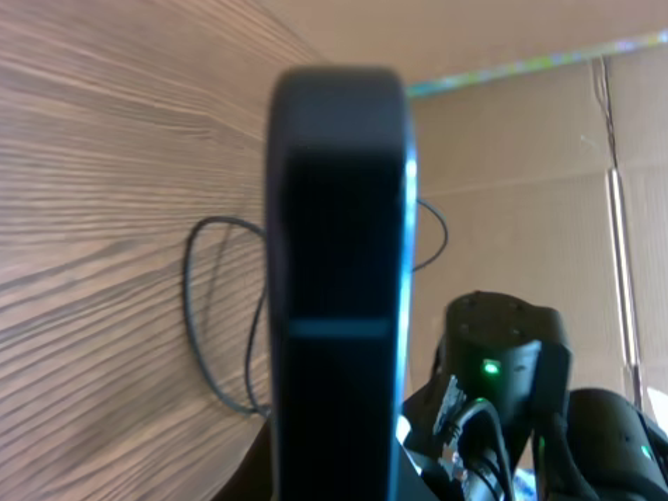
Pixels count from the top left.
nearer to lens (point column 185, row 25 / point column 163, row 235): Point column 163, row 235
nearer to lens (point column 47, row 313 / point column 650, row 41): Point column 47, row 313
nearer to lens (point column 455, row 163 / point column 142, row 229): Point column 142, row 229
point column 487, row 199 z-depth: 935 mm
